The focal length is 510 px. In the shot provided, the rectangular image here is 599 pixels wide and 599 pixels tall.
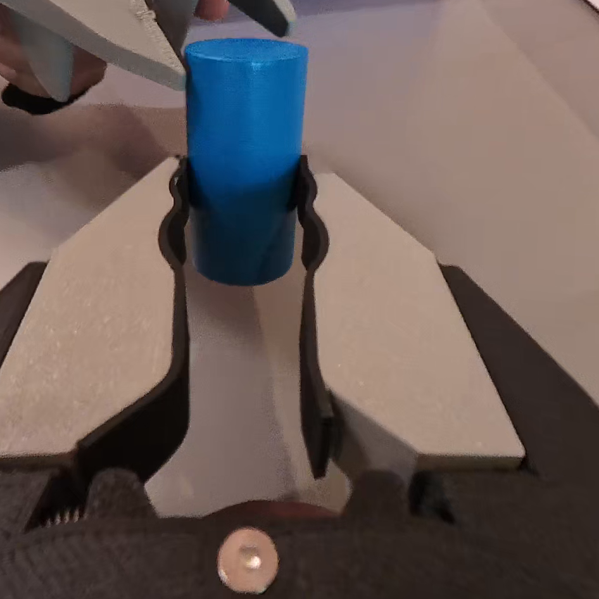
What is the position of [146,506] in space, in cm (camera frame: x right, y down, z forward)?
(-1.8, 2.3, 6.2)

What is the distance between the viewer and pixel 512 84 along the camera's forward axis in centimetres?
27.8

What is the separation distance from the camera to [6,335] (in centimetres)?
7.6

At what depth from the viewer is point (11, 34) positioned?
6.28 inches

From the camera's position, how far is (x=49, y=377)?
0.072 metres

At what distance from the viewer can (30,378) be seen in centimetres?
7.1

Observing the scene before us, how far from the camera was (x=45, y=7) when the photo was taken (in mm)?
103

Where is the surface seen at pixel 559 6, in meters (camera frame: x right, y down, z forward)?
(0.165, -0.192, 0.319)

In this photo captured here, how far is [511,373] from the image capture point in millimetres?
80

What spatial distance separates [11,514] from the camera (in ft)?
0.192

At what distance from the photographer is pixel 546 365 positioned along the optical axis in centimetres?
8.2
